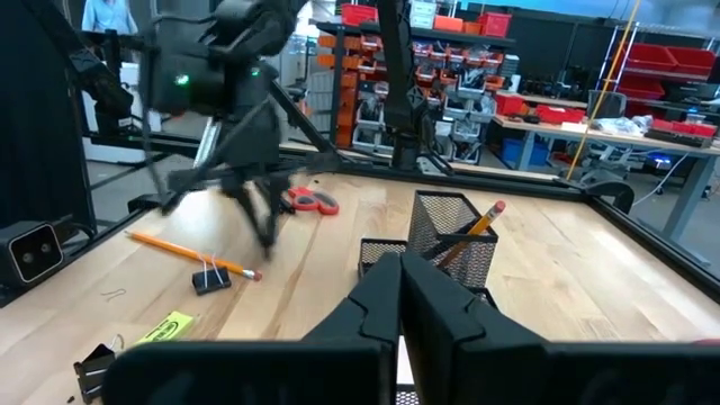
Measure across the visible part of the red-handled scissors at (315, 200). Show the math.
Real size ≈ 7.5 cm
Opposite edges: (290, 196), (338, 205)
Size in pixels = √((338 − 290)² + (205 − 196)²) = 49 px
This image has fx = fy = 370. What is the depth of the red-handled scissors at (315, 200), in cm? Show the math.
Distance = focal length × real size / size in pixels = 370 × 7.5 / 49 = 56.6 cm
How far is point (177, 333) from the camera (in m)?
0.29
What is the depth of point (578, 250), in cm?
50.7
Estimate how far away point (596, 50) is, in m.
3.44
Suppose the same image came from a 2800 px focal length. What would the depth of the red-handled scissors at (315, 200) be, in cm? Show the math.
Distance = focal length × real size / size in pixels = 2800 × 7.5 / 49 = 428.6 cm
